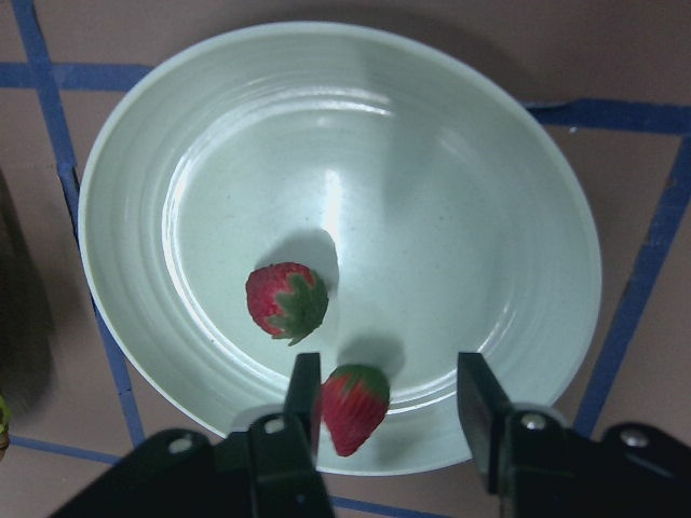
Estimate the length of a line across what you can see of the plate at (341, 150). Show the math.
Actual size ≈ 18.7 cm
Opposite edges: (89, 160), (591, 332)
Size in the image = √((591 - 89)² + (332 - 160)²) = 531 px
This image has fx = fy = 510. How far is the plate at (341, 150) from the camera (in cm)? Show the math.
Distance = focal length · actual size / size in the image = 510 · 18.7 / 531 = 18.0 cm
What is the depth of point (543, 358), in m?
0.198
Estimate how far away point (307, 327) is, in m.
0.197
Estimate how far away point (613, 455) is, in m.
0.102
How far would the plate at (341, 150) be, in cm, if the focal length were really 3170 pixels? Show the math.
Distance = focal length · actual size / size in the image = 3170 · 18.7 / 531 = 111.6 cm
